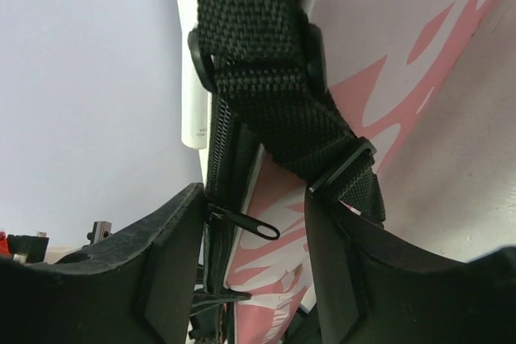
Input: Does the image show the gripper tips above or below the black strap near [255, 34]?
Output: below
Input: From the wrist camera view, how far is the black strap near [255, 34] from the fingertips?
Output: 8.1 centimetres
